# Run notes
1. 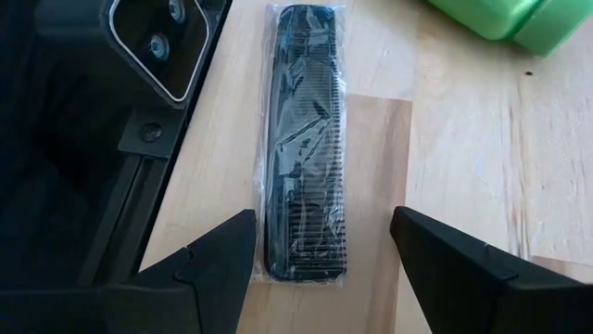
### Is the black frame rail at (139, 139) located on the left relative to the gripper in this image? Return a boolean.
true

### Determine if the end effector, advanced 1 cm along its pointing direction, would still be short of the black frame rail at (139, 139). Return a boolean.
true

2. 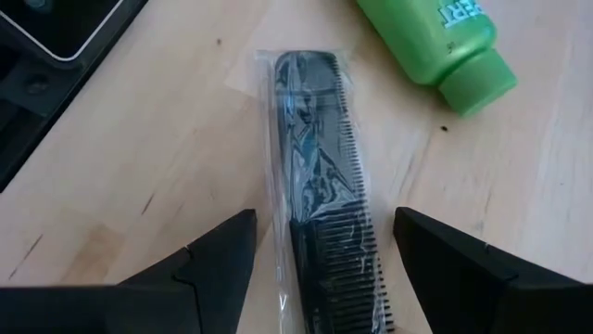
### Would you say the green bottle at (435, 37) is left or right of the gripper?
right

